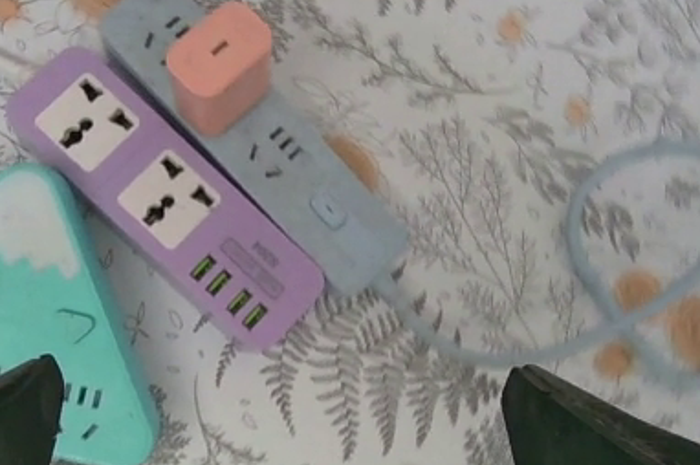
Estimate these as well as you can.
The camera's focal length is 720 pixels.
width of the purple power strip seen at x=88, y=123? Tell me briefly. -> I'd estimate 4.9 centimetres.
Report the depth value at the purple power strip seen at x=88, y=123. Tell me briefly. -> That's 32.4 centimetres.
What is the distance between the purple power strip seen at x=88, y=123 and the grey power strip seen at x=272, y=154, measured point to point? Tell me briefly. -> roughly 8.4 centimetres
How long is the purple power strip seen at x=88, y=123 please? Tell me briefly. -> I'd put the purple power strip seen at x=88, y=123 at 15.9 centimetres.
